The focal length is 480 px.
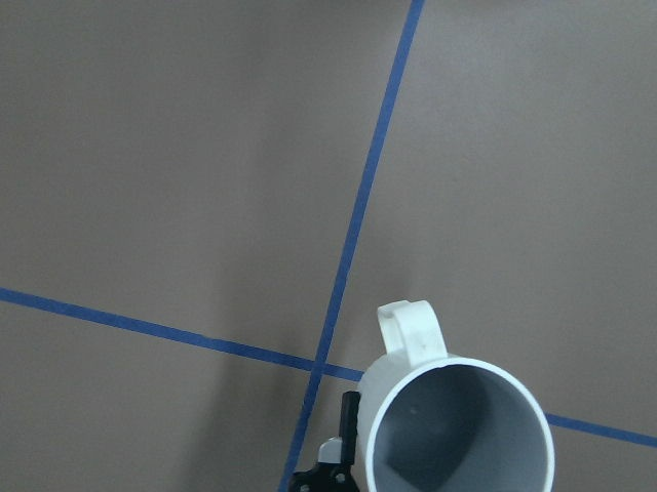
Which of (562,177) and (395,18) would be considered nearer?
(395,18)

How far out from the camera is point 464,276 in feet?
1.363

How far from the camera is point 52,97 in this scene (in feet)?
1.192

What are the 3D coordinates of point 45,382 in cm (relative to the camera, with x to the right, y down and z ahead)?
(-22.6, 10.7, 38.0)

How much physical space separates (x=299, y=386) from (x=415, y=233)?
164 millimetres

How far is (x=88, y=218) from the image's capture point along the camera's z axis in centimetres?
37.4

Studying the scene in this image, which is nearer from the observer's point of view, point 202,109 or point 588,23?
point 202,109

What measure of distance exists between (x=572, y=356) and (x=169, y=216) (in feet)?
1.225

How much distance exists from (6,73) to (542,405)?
52.3cm

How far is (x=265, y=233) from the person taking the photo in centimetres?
39.1

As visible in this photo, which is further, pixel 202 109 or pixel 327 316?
pixel 327 316

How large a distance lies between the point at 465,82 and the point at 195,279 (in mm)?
277

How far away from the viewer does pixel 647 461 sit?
17.85 inches

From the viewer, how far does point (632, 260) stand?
0.434m

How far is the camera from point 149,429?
39.3 cm

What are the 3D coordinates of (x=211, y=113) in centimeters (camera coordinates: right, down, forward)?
(-9.3, -10.8, 37.9)

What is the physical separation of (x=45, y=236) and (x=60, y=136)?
0.078 m

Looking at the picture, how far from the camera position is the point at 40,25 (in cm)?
35.8

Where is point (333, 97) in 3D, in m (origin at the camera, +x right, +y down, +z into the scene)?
(0.003, -0.123, 0.389)

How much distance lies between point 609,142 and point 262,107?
0.304 metres

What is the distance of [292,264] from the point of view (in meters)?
0.396
